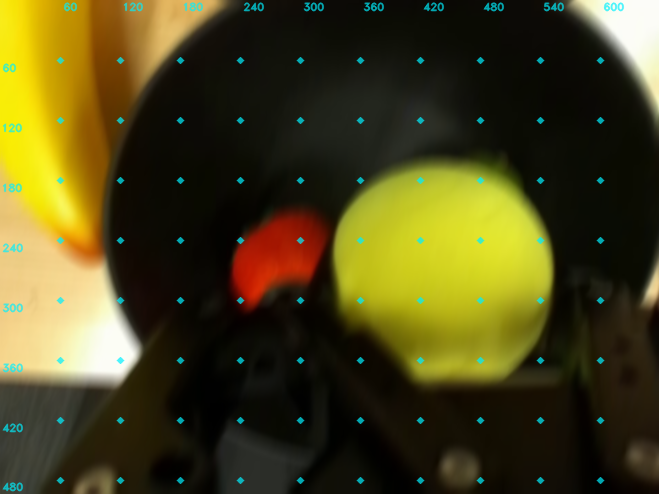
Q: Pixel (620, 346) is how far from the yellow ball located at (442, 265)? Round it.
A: 4 centimetres
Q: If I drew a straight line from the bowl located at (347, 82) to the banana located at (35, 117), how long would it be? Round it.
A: 13 centimetres
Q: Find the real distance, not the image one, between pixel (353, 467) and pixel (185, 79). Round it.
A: 14 centimetres
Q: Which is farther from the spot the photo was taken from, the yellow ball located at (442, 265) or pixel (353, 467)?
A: The yellow ball located at (442, 265)
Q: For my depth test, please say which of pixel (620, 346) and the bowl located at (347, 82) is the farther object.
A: The bowl located at (347, 82)
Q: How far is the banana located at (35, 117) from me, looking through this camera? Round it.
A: 21 centimetres
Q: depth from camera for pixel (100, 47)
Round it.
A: 24 centimetres
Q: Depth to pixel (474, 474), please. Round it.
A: 7 centimetres
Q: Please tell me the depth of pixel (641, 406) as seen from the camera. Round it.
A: 8 centimetres
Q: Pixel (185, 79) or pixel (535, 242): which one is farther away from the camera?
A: Pixel (185, 79)
